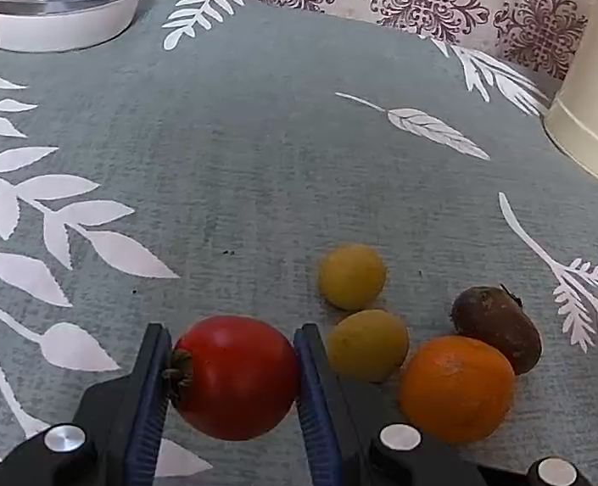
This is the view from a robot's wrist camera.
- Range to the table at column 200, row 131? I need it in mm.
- The camera is 282 mm from the table at column 200, row 131.
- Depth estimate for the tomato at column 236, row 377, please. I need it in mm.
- I'd estimate 106 mm.
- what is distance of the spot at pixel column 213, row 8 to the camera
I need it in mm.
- About 433 mm from the camera.
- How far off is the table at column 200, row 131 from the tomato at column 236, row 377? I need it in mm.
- 202 mm
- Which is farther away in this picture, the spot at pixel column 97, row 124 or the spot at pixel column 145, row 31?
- The spot at pixel column 145, row 31 is further away.
